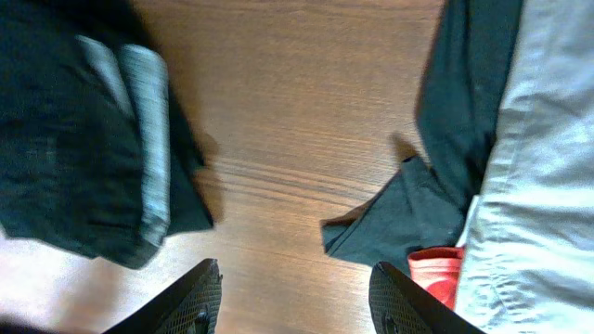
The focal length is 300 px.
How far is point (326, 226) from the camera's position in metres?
0.309

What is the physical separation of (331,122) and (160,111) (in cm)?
15.7

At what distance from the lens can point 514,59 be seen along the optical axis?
0.221 metres

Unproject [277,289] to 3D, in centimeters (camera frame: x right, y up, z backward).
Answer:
(-2.0, -14.6, -35.3)

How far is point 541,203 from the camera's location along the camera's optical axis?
0.763 ft

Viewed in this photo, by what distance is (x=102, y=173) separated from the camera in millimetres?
293

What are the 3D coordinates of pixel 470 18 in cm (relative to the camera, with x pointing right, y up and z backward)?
(13.0, 10.9, -22.0)

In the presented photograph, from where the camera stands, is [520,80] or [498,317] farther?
[498,317]

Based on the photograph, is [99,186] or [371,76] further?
[99,186]

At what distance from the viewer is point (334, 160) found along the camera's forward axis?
0.284 metres

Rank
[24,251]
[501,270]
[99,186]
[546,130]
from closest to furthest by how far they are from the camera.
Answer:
[546,130] < [501,270] < [99,186] < [24,251]

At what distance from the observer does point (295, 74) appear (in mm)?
264

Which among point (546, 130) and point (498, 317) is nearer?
point (546, 130)

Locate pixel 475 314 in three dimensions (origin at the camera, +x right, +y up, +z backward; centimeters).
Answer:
(16.4, -13.5, -27.0)

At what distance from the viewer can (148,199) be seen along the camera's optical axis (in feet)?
0.980

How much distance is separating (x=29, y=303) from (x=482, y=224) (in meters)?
0.630

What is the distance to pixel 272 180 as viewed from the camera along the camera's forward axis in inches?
11.96

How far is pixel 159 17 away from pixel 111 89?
0.078 m

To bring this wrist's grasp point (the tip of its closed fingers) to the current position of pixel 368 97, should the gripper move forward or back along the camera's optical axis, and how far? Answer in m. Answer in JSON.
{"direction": "forward", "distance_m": 0.164}

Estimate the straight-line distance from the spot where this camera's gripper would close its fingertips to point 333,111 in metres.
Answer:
0.196

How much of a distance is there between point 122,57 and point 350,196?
24.2 cm

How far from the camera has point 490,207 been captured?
241mm

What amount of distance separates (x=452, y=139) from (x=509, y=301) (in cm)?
15.1

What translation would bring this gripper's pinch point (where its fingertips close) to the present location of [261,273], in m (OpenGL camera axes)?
(-0.038, -0.090, -0.254)

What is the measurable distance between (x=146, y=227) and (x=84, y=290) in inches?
9.02

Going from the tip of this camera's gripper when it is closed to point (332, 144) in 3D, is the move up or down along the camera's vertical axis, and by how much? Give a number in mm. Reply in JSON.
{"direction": "up", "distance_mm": 55}

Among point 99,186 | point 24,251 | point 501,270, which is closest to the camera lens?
point 501,270
